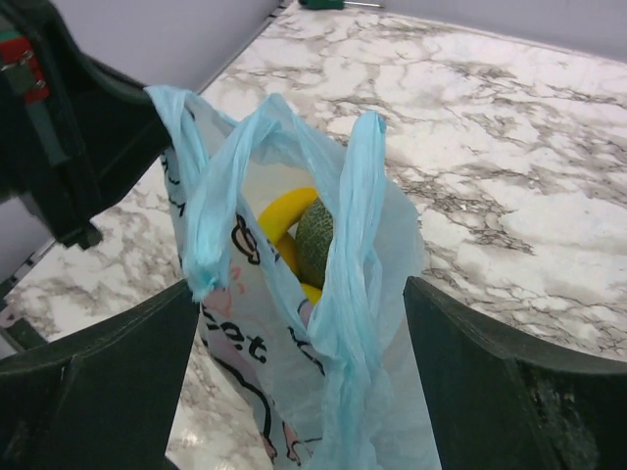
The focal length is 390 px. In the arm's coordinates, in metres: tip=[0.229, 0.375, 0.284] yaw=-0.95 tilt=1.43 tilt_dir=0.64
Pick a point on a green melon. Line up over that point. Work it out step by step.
Green melon: at (314, 232)
Going straight down, the gripper lands at: (319, 323)
Error right in the image ~ -0.016 m
Error up in the image ~ 0.098 m
Image right, in the arm's axes = (cos(yaw), sin(yaw)) = (cos(-0.95), sin(-0.95)) = (0.582, -0.813)
Image up, in the arm's axes = (-sin(yaw), cos(yaw)) = (0.813, 0.582)
Move = error right * image right + error up * image up = -0.016 * (0.582, -0.813) + 0.098 * (0.813, 0.582) = (0.070, 0.070) m
Goal = tip + move = (0.229, 0.375) + (0.070, 0.070) = (0.299, 0.445) m
Distance to move = sqrt(0.070**2 + 0.070**2) = 0.099 m
Lined up already (within 0.02 m)? 0.099 >= 0.02, so no
